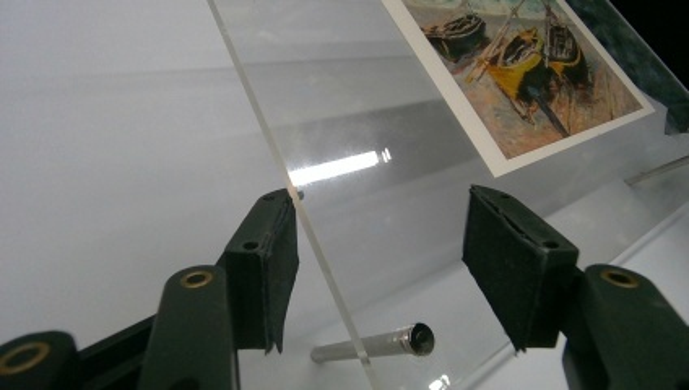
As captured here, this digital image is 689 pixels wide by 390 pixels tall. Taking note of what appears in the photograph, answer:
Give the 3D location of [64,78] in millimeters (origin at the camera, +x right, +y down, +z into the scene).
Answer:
(-158, -66, 197)

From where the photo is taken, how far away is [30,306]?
0.12 meters

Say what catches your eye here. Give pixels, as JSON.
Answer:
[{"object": "metal peg", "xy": [374, 345]}]

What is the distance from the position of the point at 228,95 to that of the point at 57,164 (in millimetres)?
101

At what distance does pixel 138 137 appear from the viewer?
0.19 meters

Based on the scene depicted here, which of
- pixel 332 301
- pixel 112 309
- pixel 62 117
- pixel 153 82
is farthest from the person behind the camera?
pixel 153 82

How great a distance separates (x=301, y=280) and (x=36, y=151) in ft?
0.45

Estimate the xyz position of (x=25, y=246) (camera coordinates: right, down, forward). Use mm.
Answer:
(-125, 20, 137)

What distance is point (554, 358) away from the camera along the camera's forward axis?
169 mm

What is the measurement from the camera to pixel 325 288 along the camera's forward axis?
0.527 feet

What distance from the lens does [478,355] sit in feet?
0.55

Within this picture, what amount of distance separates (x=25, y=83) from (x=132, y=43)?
6.9 cm

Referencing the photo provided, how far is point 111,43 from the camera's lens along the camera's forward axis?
228mm

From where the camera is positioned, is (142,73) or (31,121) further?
(142,73)

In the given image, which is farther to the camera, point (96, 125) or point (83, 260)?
point (96, 125)

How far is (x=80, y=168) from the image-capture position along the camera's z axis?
0.540 feet

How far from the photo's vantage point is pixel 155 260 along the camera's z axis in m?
0.15

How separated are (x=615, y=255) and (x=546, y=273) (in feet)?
0.72
